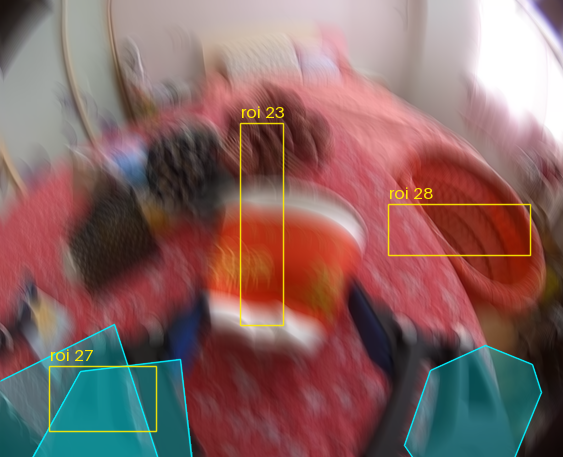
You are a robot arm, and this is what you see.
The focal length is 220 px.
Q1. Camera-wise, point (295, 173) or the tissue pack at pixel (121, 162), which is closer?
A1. Point (295, 173).

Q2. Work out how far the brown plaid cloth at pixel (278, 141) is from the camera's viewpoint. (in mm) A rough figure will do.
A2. 142mm.

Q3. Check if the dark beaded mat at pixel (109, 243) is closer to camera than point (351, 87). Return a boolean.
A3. True

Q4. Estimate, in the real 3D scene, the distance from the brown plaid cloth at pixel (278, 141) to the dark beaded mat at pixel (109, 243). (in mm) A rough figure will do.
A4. 158mm.

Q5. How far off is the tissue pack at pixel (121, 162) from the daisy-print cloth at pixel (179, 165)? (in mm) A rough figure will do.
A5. 94mm.

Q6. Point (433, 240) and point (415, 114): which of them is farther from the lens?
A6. Point (415, 114).

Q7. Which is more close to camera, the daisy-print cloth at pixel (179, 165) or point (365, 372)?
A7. Point (365, 372).

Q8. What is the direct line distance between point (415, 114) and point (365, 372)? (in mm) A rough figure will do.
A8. 1584mm.

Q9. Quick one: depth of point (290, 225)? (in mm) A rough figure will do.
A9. 103mm.

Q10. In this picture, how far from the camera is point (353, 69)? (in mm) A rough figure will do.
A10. 1942mm.

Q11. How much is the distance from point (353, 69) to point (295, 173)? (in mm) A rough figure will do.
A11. 2712mm.

